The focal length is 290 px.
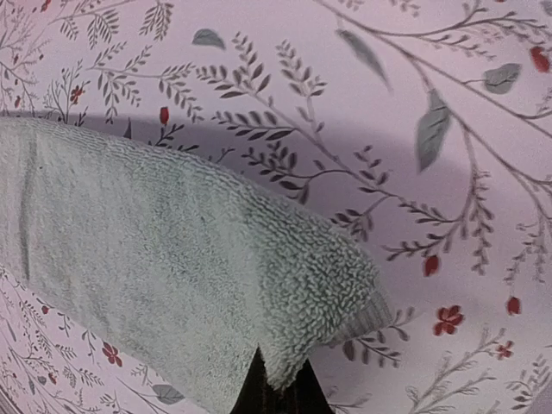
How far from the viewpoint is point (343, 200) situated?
0.129 metres

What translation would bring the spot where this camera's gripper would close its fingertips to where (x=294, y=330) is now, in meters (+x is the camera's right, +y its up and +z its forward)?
(0.004, 0.011, -0.004)

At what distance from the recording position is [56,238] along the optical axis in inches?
6.27

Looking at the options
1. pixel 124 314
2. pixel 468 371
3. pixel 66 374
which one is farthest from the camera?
pixel 66 374

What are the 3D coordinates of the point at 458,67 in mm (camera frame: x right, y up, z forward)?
(88, 67, 114)

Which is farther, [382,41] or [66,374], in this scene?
[66,374]

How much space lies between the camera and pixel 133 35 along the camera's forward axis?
0.492ft

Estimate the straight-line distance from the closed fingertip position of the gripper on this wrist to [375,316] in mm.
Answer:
48

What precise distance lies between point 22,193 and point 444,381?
0.307 m

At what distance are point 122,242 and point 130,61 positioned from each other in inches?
4.28

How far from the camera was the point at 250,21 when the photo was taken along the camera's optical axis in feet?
0.440

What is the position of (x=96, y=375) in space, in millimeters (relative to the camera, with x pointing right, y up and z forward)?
(-139, -130, 169)

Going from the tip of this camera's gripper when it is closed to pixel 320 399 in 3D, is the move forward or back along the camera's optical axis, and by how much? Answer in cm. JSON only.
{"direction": "back", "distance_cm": 3.4}

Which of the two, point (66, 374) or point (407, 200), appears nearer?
point (407, 200)

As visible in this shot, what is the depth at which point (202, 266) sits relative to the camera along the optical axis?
0.422 ft

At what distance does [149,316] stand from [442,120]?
0.180m

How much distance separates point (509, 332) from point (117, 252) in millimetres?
218

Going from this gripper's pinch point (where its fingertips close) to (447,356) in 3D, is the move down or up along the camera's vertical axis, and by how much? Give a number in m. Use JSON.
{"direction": "down", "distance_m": 0.025}

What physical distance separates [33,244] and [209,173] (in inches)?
6.48

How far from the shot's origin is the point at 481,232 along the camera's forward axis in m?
0.115

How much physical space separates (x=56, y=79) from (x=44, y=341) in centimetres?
22.0

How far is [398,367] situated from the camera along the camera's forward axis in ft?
0.411

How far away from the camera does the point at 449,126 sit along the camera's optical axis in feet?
0.383

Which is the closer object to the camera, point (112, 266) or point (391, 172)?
point (391, 172)

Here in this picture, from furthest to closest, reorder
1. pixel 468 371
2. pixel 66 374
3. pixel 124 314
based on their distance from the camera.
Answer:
1. pixel 66 374
2. pixel 124 314
3. pixel 468 371

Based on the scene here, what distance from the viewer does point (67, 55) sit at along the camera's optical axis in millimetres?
164

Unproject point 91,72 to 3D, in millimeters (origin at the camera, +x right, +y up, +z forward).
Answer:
(-125, 89, 158)
